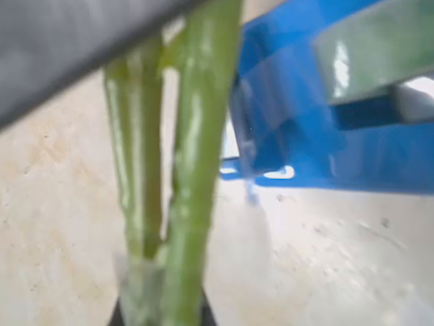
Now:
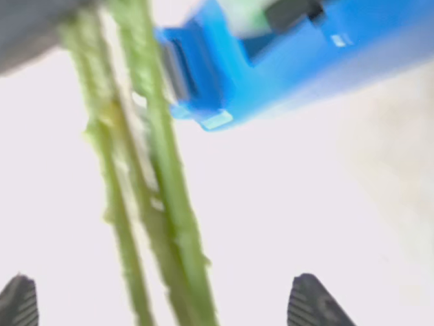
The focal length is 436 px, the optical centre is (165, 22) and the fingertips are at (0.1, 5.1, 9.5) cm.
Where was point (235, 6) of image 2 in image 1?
[329, 64]
